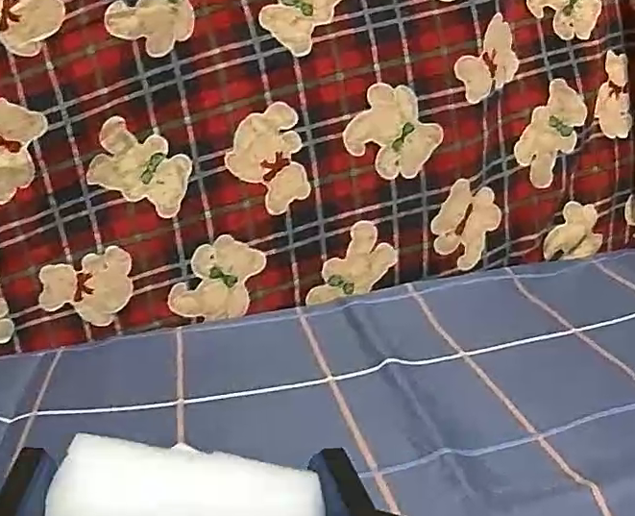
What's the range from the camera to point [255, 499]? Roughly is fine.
Approx. 11 centimeters

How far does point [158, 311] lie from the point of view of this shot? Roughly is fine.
Approx. 43 centimeters

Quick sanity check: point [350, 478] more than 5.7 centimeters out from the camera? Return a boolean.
True

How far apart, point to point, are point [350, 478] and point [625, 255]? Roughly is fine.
Approx. 48 centimeters

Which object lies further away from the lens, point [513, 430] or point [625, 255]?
Point [625, 255]

